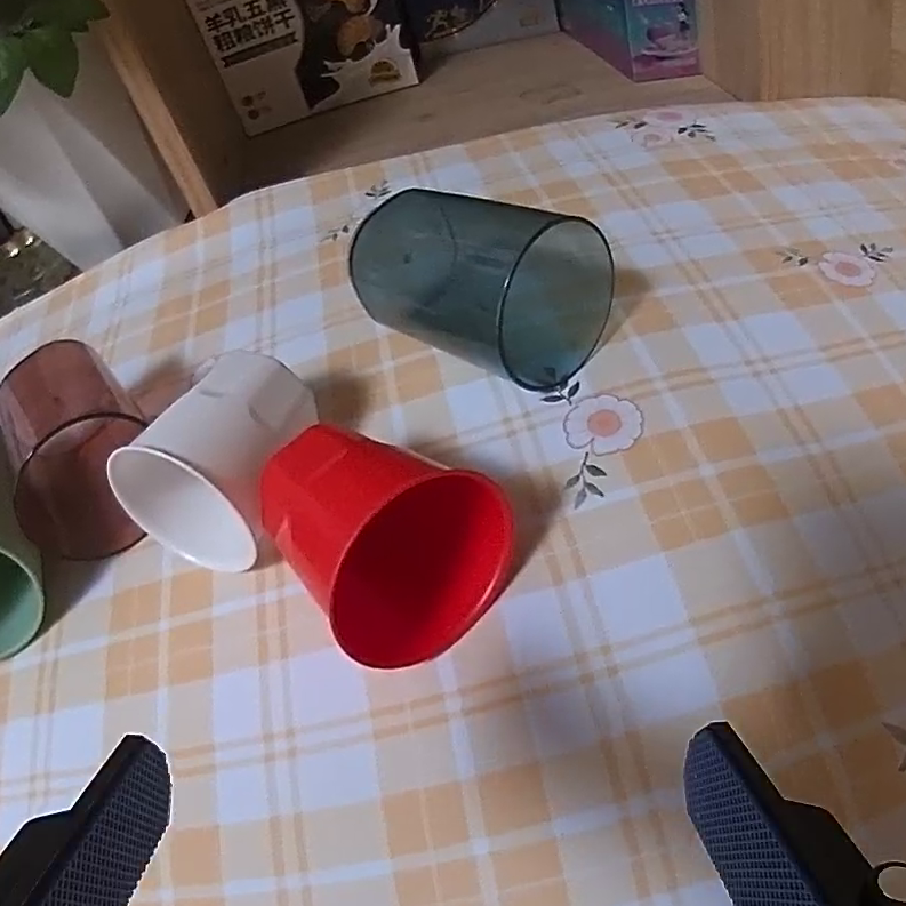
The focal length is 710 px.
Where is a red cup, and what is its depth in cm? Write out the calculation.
Position in the image: (403, 545)
Edge pixels: (262, 518), (499, 594)
Apparent span = sqrt((499 - 262)^2 + (594 - 518)^2) = 249 px
True span: about 8.0 cm
Depth = focal length * true span / apparent span = 710 * 8.0 / 249 = 22.8 cm
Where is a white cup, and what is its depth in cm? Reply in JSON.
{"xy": [206, 453], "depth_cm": 22.3}
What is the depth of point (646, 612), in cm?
21.5
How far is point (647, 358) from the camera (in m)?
0.27
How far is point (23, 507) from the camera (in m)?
0.26
